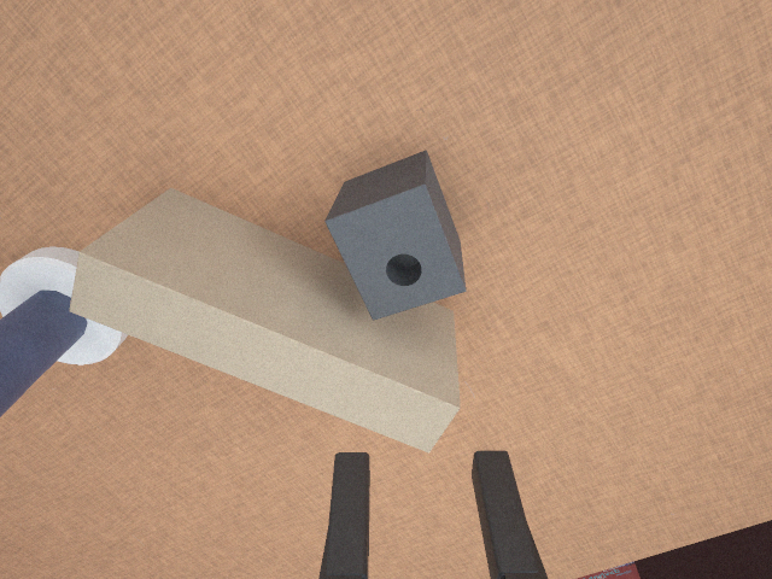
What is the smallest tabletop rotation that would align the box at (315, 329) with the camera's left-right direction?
24°
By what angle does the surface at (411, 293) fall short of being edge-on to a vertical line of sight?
90°
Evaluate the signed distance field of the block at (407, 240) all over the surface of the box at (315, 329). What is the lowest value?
0.01 m
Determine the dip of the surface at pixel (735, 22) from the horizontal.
0°
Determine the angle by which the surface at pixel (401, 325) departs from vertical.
0°
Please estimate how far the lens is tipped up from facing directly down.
29°
